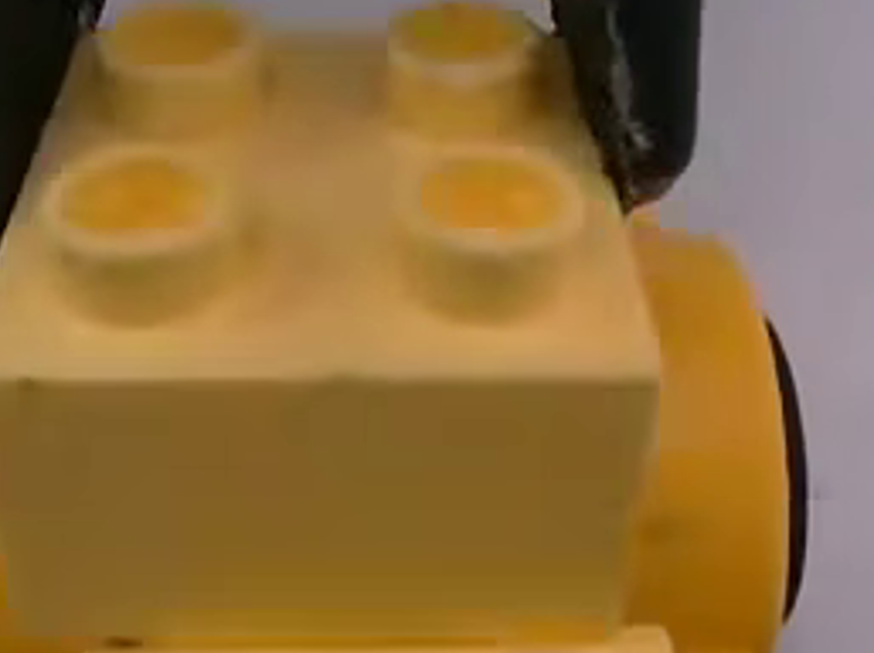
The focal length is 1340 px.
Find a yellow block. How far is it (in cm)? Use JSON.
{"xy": [314, 352], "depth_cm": 6.4}
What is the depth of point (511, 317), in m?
0.07
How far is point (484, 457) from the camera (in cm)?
6.6
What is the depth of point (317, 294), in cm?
6.7
